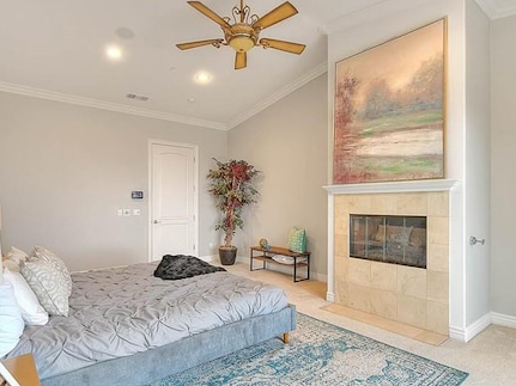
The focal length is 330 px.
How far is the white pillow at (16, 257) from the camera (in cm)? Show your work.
Edges: (6, 251), (25, 260)
Real size ≈ 16.7 cm
Apparent size = √((25 − 6)² + (260 − 251)²) = 21 px
Distance from the camera = focal length × real size / apparent size = 330 × 16.7 / 21 = 262.4 cm
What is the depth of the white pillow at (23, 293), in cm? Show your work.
Edges: (6, 267), (34, 326)
Real size ≈ 40.0 cm
Apparent size = √((34 − 6)² + (326 − 267)²) = 65 px
Distance from the camera = focal length × real size / apparent size = 330 × 40.0 / 65 = 203.1 cm
